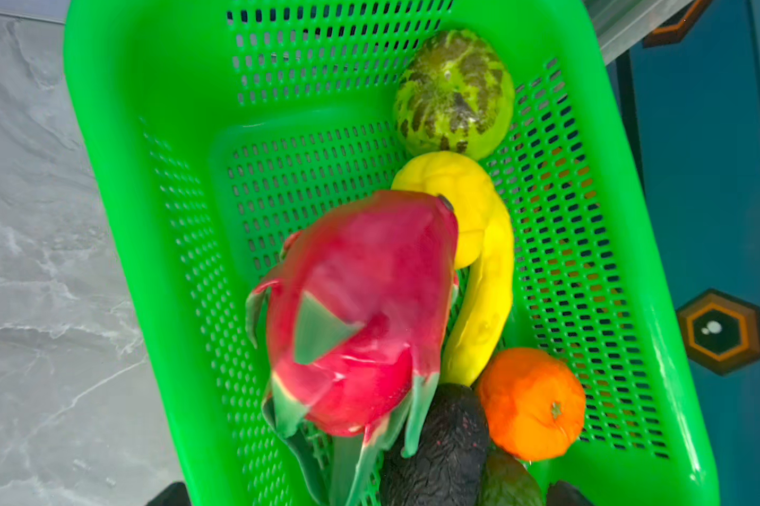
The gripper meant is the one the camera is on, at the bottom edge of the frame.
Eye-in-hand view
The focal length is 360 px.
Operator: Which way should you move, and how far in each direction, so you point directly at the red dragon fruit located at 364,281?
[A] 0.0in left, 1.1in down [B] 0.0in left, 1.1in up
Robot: B
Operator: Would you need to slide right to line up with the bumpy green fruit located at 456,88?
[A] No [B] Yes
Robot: B
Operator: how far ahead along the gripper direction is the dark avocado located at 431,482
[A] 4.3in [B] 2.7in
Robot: B
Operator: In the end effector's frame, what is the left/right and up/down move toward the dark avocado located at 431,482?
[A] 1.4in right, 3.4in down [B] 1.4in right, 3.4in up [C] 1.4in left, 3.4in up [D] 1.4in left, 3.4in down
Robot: A
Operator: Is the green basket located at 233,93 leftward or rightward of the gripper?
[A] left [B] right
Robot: A
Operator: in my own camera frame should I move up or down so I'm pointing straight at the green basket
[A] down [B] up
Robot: B
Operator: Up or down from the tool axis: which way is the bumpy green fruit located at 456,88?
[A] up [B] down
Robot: A
